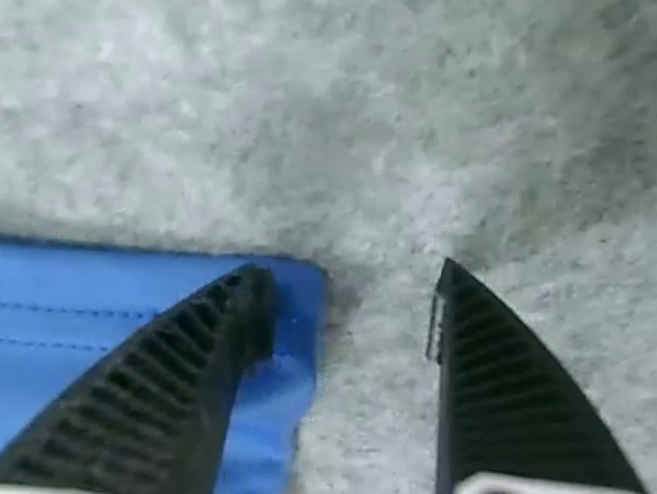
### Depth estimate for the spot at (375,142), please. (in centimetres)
11.3 centimetres.

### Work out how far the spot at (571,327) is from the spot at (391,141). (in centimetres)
5.9 centimetres.

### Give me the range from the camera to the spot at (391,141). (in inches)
4.4 inches.

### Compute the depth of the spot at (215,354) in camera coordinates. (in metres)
0.109 metres.

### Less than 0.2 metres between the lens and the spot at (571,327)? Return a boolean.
True

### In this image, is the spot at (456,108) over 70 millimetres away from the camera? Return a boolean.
True

